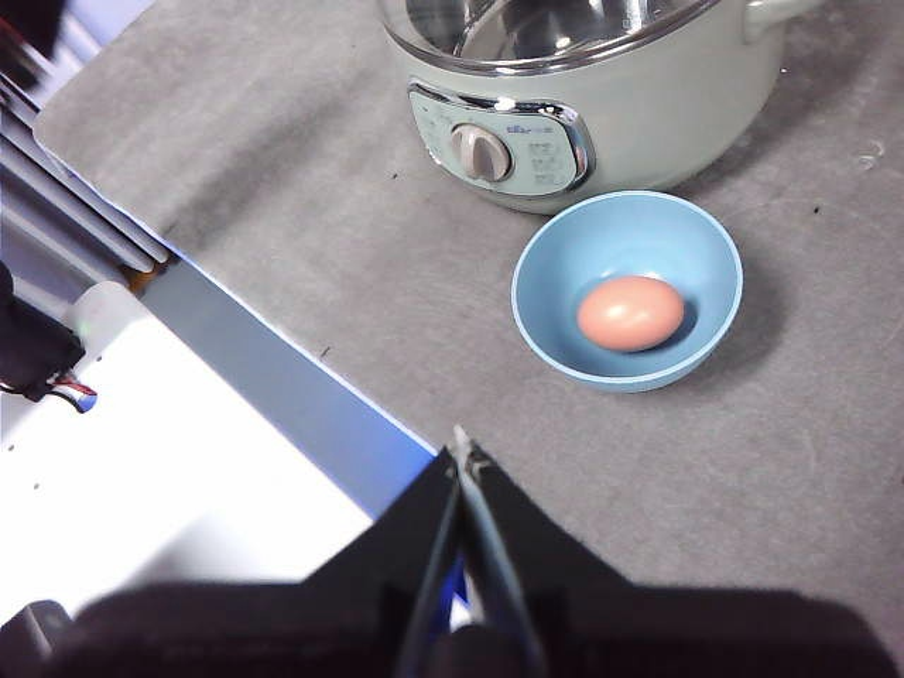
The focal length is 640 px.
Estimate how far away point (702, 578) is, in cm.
31.7
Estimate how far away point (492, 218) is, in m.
0.46
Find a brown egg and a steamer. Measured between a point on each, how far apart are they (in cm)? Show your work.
Brown egg: at (632, 314), depth ~ 35.5 cm
Steamer: at (664, 120), depth ~ 34.6 cm
Offset across the image ~ 10.6 cm
Depth offset = 35.5 - 34.6 = 0.9 cm
Total distance = sqrt(offset across the image**2 + depth offset**2) = sqrt(10.6**2 + 0.9**2) = 10.6 cm
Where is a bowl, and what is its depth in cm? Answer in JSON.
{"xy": [551, 269], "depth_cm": 38.4}
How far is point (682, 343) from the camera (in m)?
0.36
